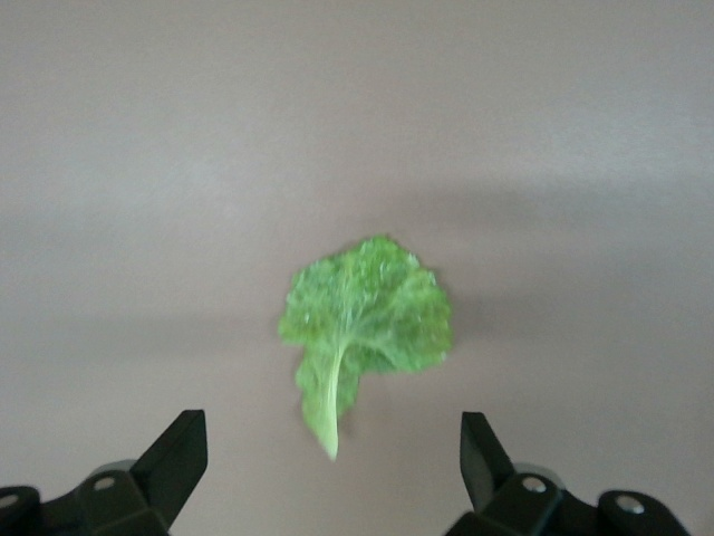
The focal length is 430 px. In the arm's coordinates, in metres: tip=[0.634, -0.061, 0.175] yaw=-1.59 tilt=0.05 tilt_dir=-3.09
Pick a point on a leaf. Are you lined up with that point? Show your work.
Leaf: pixel (365, 312)
Spot straight below the gripper: (346, 323)
Error right in the picture: about 0.015 m
Error up in the picture: about 0.009 m
Picture right, in the arm's axes = (cos(yaw), sin(yaw)) = (cos(-1.59), sin(-1.59)) = (-0.019, -1.000)
Picture up, in the arm's axes = (-sin(yaw), cos(yaw)) = (1.000, -0.019)
Move = error right * picture right + error up * picture up = 0.015 * (-0.019, -1.000) + 0.009 * (1.000, -0.019) = (0.009, -0.015) m
Goal = tip + move = (0.634, -0.061) + (0.009, -0.015) = (0.643, -0.076) m
Length of the move = sqrt(0.009^2 + (-0.015)^2) = 0.017 m
Lined up (within 0.02 m)? 0.017 < 0.02, so yes
